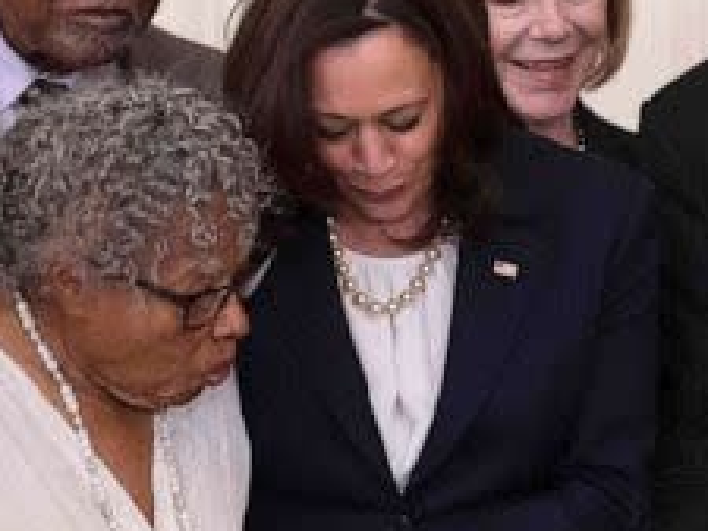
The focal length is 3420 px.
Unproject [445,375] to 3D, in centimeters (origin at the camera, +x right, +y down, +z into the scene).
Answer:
(11, 14, 426)

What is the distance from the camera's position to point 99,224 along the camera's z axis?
3.95 metres

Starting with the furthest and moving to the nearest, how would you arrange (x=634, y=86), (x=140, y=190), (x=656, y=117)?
(x=634, y=86) > (x=656, y=117) > (x=140, y=190)

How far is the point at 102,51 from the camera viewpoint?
4.60m

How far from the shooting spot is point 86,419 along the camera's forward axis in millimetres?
4069

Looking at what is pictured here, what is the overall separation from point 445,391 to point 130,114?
1.81ft

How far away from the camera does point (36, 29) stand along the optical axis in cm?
459

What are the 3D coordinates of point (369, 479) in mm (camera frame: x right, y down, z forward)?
(19, 266, 4246)

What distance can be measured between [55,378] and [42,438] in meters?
0.08

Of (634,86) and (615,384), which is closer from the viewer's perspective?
(615,384)

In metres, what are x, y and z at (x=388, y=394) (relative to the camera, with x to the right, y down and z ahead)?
(0.04, 0.16, 4.29)

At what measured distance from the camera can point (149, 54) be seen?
4720 mm

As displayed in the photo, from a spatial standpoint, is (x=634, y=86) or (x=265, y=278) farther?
(x=634, y=86)

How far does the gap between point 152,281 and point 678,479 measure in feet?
2.88

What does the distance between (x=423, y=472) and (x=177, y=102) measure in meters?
0.58

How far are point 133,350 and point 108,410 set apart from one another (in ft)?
0.46

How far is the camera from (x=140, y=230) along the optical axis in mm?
3942

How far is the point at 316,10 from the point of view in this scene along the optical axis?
4133 millimetres

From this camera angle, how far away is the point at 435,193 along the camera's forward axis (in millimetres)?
4246

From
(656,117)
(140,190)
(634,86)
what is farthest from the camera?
(634,86)

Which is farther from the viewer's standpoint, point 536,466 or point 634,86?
point 634,86

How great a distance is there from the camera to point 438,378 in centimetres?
429

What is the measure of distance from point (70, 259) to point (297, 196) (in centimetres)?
37
